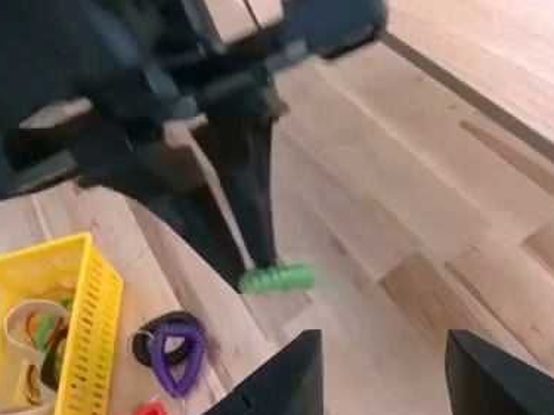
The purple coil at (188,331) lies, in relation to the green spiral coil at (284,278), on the left side of it in the image.
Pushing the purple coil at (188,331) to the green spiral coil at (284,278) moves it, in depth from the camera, closer
